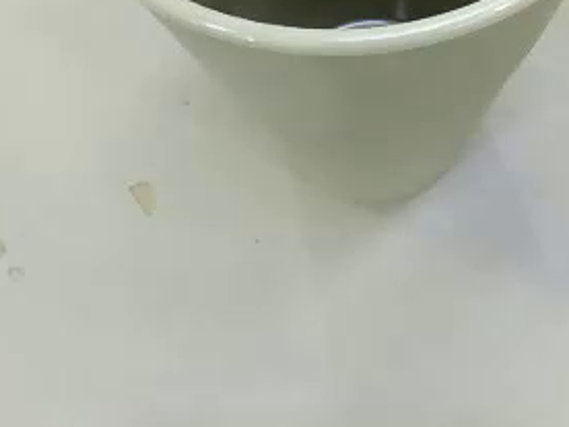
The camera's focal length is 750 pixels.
camera range to point (21,211) ... 26.3cm
estimated depth of point (275,388) ... 24.0cm
real distance point (21,211) to point (275,388) ... 11.3cm
